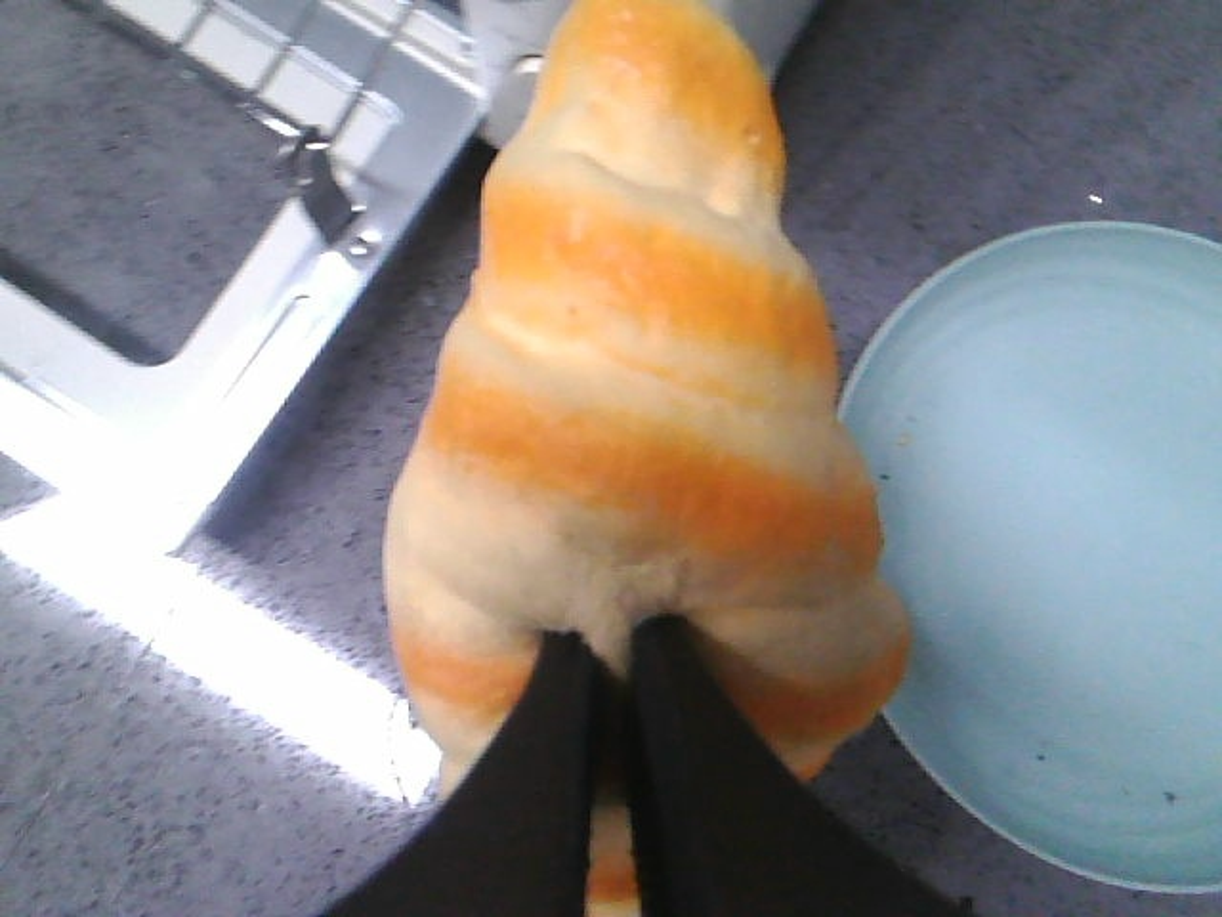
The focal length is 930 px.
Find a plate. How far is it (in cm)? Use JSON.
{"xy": [1033, 405], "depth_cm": 32.0}
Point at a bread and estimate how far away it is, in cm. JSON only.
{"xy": [634, 453], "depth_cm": 11.1}
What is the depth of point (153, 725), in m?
0.281
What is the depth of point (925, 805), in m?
0.297
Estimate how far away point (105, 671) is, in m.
0.282
